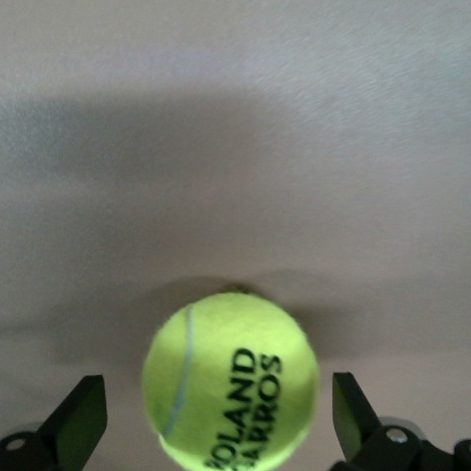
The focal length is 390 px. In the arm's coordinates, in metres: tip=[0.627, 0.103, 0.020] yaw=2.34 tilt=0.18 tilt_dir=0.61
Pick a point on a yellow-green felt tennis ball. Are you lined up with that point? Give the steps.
Yellow-green felt tennis ball: at (230, 382)
Where the gripper would land: (219, 381)
Offset right in the image ≈ 0.007 m
Offset up in the image ≈ 0.026 m
Image right, in the arm's axes = (cos(yaw), sin(yaw)) = (cos(2.34), sin(2.34)) = (-0.696, 0.718)
Image up, in the arm's axes = (-sin(yaw), cos(yaw)) = (-0.718, -0.696)
Move = offset right · image right + offset up · image up = 0.007 · (-0.696, 0.718) + 0.026 · (-0.718, -0.696) = (-0.024, -0.013) m
Target = tip + move = (0.627, 0.103) + (-0.024, -0.013) = (0.603, 0.090) m
Length of the move = √((-0.024)² + (-0.013)²) = 0.027 m
Lined up (within 0.02 m)? 0.027 ≥ 0.02, so no
